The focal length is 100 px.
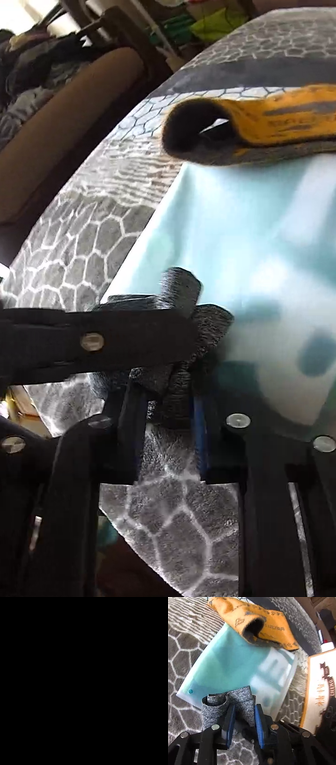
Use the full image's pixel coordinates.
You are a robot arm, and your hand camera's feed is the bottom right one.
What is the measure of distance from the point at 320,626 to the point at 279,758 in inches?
59.25

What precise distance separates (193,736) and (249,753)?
0.443 feet

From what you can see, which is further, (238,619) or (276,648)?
(276,648)

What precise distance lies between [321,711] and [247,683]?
234 mm

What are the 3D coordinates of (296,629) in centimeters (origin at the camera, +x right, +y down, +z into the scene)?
(18.1, -20.3, 35.3)

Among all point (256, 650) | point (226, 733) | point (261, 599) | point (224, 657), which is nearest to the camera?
point (226, 733)

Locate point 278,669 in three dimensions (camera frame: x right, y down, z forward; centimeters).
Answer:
(5.0, -2.2, 19.0)

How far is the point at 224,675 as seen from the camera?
13.7 cm

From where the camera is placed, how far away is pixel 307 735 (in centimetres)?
6.8

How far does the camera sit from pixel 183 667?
117 mm

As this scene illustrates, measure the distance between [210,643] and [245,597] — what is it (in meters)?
0.190

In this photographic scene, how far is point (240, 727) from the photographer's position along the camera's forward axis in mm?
118

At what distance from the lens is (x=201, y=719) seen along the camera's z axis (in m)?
0.124

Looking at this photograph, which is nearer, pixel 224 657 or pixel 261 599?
pixel 224 657

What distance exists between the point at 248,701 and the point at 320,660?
0.337 meters

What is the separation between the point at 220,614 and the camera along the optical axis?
0.138 m

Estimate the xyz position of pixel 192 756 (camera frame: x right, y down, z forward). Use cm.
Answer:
(-4.5, 5.8, 5.4)

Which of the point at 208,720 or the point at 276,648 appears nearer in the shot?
the point at 208,720

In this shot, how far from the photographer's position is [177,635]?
113 mm

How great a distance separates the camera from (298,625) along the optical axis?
37.9 centimetres

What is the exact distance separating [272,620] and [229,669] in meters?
0.192

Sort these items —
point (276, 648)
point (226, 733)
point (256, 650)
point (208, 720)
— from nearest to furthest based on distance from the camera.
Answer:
1. point (226, 733)
2. point (208, 720)
3. point (256, 650)
4. point (276, 648)

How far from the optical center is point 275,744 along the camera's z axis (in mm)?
66
